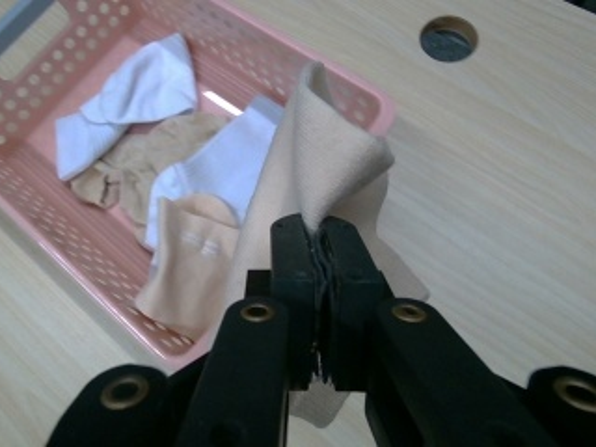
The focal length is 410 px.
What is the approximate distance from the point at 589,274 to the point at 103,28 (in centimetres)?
45.3

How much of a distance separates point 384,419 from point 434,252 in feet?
0.849

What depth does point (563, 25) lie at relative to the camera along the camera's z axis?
0.358 m

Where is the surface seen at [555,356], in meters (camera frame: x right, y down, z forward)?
(0.178, 0.092, 0.288)

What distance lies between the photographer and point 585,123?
0.333 metres

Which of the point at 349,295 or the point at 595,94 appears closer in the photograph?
the point at 349,295

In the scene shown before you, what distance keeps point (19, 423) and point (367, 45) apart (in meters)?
0.425

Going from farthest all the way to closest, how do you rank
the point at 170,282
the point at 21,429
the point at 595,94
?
the point at 595,94
the point at 21,429
the point at 170,282

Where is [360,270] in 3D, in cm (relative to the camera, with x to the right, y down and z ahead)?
(1.2, 0.9, 8.1)

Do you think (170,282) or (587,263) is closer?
(170,282)

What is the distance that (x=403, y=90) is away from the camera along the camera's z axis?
353mm

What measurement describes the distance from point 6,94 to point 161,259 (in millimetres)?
218

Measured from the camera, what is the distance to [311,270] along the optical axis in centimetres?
8.2

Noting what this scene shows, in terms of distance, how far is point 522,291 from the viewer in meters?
0.302

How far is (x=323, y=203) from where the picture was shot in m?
0.114

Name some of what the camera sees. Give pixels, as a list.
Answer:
- beige sock [319,159]

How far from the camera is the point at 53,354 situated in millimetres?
310

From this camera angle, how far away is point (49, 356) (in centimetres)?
30.9
